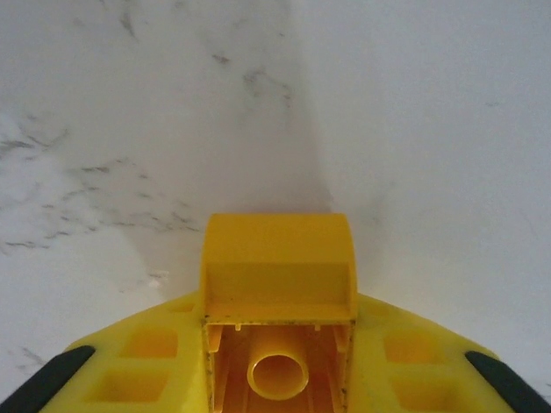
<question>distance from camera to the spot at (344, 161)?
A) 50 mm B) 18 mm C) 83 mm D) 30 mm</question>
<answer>C</answer>
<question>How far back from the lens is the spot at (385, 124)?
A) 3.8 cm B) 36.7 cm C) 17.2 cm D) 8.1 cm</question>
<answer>D</answer>
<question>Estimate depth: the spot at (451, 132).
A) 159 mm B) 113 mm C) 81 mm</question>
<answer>C</answer>
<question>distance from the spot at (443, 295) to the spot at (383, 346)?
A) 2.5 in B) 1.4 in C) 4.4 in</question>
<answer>B</answer>
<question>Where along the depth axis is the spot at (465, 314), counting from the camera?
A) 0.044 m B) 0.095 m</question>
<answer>B</answer>
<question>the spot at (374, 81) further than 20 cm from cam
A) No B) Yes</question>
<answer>A</answer>
